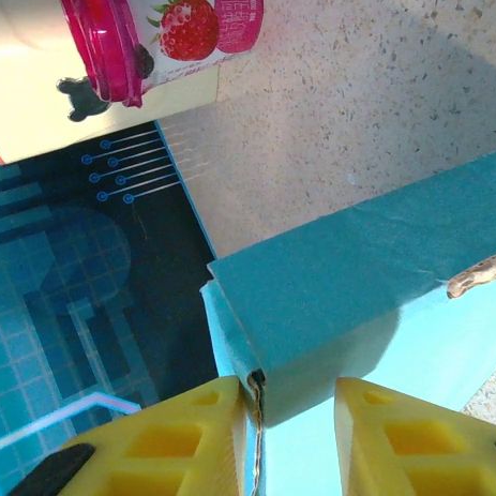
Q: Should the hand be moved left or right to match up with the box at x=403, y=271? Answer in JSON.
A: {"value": "right"}
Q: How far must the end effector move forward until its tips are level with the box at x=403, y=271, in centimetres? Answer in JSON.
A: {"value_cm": 1.6}
